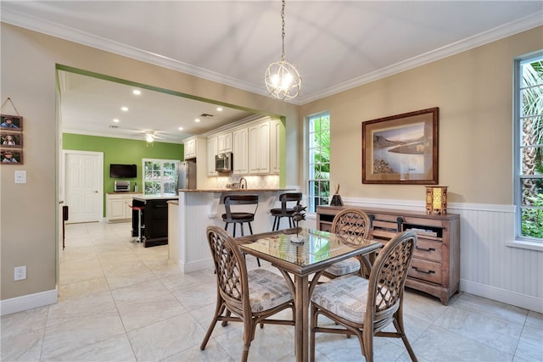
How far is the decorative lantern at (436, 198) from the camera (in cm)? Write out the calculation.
Edge pixels: (436, 185), (436, 214)
Actual size: about 31.0 cm
Size in the image = 214 - 185 = 29 px
Focal length: about 250 px
Distance from the camera = focal length * actual size / size in the image = 250 * 31.0 / 29 = 267.2 cm
